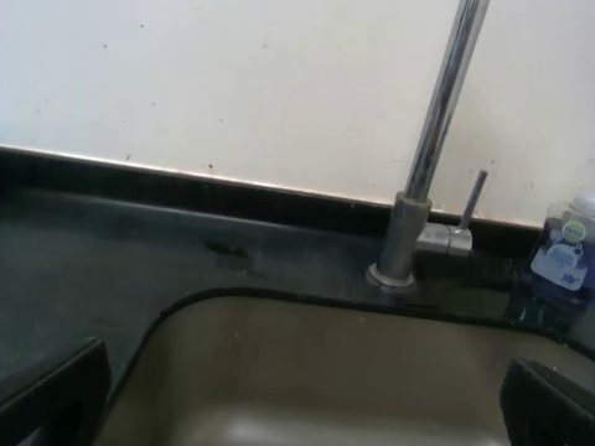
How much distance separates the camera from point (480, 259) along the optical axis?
1.648 feet

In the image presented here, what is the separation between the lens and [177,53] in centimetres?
43.7

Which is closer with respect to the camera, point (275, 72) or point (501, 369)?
point (501, 369)

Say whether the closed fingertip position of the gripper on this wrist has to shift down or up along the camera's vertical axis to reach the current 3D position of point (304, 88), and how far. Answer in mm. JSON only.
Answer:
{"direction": "up", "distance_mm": 184}

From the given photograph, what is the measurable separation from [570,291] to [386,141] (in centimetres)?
27.1

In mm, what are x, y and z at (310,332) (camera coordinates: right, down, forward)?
(12, 95, 352)

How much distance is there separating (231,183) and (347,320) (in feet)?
0.702

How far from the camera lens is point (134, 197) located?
489mm

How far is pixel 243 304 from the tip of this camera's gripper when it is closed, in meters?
0.273

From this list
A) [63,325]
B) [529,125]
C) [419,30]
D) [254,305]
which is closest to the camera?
[63,325]

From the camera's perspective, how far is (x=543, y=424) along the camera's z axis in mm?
80

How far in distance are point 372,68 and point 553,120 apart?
0.219 m

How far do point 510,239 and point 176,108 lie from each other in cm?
43.3

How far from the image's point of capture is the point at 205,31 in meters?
0.427

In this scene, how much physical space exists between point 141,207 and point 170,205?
3.4 centimetres

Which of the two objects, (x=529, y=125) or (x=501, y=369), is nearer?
(x=501, y=369)

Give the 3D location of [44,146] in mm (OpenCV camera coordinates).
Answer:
(-300, -90, 486)

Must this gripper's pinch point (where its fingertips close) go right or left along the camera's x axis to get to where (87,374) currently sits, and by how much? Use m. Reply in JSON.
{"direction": "left", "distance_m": 0.048}

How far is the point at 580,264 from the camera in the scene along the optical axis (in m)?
0.433

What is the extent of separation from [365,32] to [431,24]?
0.069m

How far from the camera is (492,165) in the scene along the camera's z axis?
0.481m

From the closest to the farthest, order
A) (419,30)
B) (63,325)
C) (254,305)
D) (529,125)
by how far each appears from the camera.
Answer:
(63,325) < (254,305) < (419,30) < (529,125)

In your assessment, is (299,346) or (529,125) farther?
(529,125)

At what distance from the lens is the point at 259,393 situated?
32.0 centimetres

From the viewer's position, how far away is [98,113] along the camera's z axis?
46.7cm

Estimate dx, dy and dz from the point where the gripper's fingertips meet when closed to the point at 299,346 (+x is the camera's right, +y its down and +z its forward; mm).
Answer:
(-1, 68, 244)

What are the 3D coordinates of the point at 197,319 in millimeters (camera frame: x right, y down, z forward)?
(-83, 80, 339)
